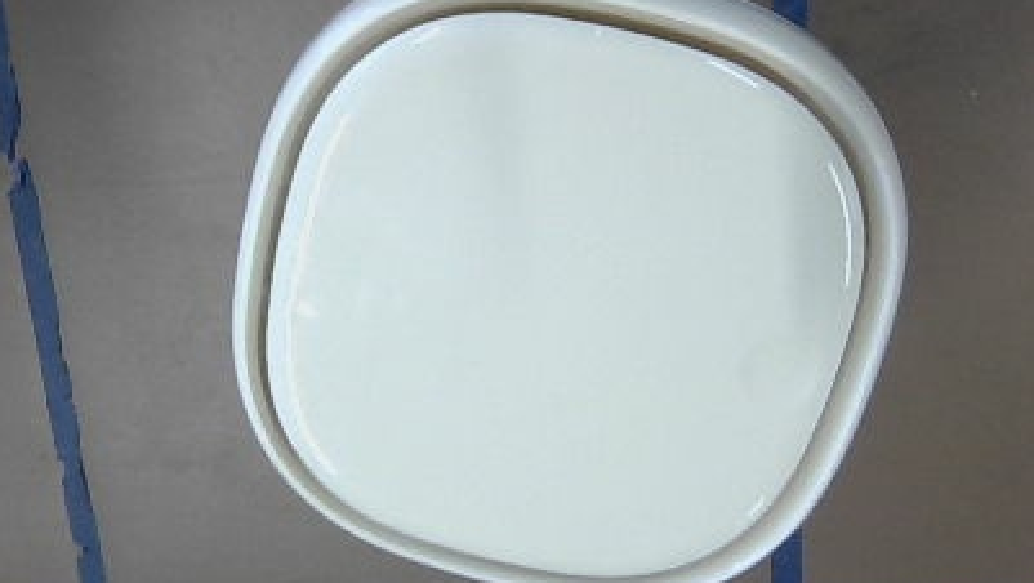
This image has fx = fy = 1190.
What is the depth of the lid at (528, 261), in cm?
23.6
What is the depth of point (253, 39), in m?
0.366
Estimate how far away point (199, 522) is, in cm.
42.1
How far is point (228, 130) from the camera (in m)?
0.375
